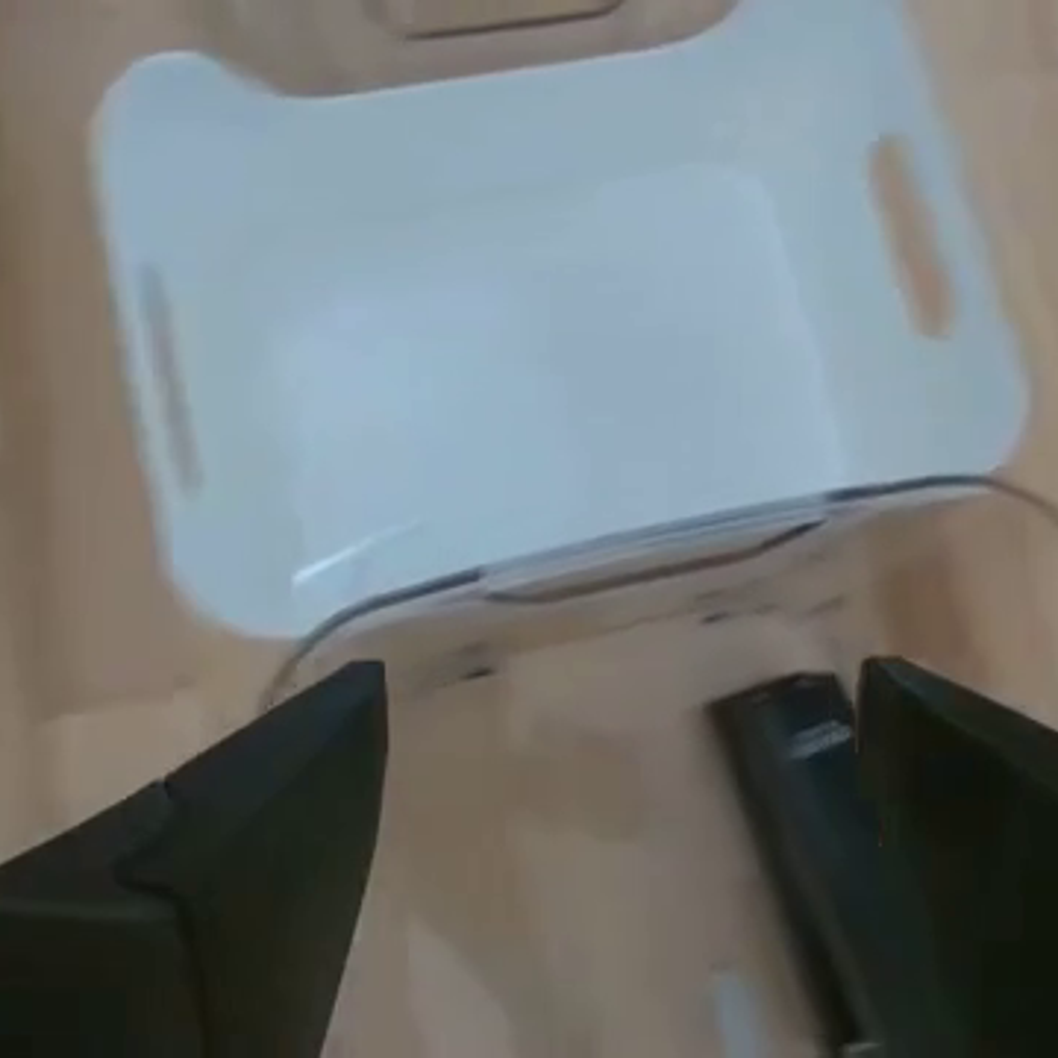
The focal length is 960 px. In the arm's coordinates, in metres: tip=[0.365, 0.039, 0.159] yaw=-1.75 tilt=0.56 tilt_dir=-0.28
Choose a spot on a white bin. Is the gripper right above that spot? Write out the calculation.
White bin: at (521, 351)
Going straight down, the gripper lands at: (542, 717)
Gap right in the image: about -0.006 m
Gap up in the image: about 0.109 m
Image right, in the arm's axes = (cos(yaw), sin(yaw)) = (cos(-1.75), sin(-1.75)) = (-0.178, -0.984)
Image up, in the arm's axes = (-sin(yaw), cos(yaw)) = (0.984, -0.178)
Move = gap right * image right + gap up * image up = -0.006 * (-0.178, -0.984) + 0.109 * (0.984, -0.178) = (0.108, -0.013) m
Target = tip + move = (0.365, 0.039) + (0.108, -0.013) = (0.473, 0.026) m
Distance to move = sqrt(0.108^2 + (-0.013)^2) = 0.109 m
Lined up (within 0.02 m)? 0.109 >= 0.02, so no
